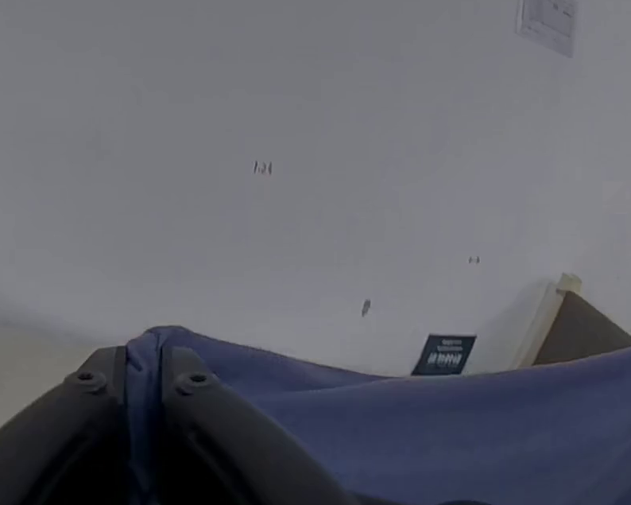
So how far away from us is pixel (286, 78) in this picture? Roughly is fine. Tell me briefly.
Approximately 86 centimeters.
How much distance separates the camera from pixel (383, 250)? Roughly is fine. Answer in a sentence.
That's 108 centimeters.
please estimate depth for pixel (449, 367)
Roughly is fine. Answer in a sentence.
I'd estimate 130 centimeters.
